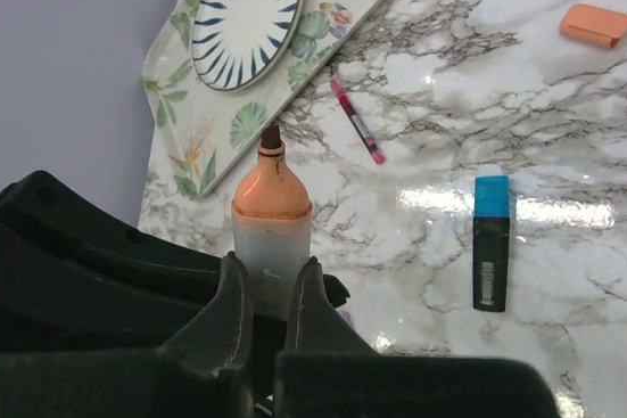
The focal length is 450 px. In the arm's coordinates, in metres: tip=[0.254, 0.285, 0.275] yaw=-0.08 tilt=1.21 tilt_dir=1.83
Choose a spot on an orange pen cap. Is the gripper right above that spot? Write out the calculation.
Orange pen cap: at (597, 26)
Where the gripper would land: (280, 273)
Offset right in the picture ≈ 0.078 m
Offset up in the picture ≈ 0.179 m
Picture right, in the arm's axes = (cos(yaw), sin(yaw)) = (cos(-0.08), sin(-0.08)) = (0.997, -0.080)
Picture up, in the arm's axes = (-sin(yaw), cos(yaw)) = (0.080, 0.997)
Move = offset right * picture right + offset up * picture up = 0.078 * (0.997, -0.080) + 0.179 * (0.080, 0.997) = (0.092, 0.172) m
Goal = tip + move = (0.254, 0.285) + (0.092, 0.172) = (0.346, 0.457) m
Length of the move = sqrt(0.092^2 + 0.172^2) = 0.195 m
Lined up (within 0.02 m)? 0.195 >= 0.02, so no
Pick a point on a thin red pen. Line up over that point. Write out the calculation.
Thin red pen: at (337, 89)
Where the gripper would land: (280, 273)
Offset right in the picture ≈ -0.153 m, after correcting for the viewing angle (in raw pixels, the point is right of the landing spot)
Offset up in the picture ≈ 0.215 m
Picture right, in the arm's axes = (cos(yaw), sin(yaw)) = (cos(-0.08), sin(-0.08)) = (0.997, -0.080)
Picture up, in the arm's axes = (-sin(yaw), cos(yaw)) = (0.080, 0.997)
Move = offset right * picture right + offset up * picture up = -0.153 * (0.997, -0.080) + 0.215 * (0.080, 0.997) = (-0.135, 0.227) m
Goal = tip + move = (0.254, 0.285) + (-0.135, 0.227) = (0.119, 0.512) m
Length of the move = sqrt((-0.135)^2 + 0.227^2) = 0.264 m
Lined up before moving (within 0.02 m)? 0.264 >= 0.02, so no
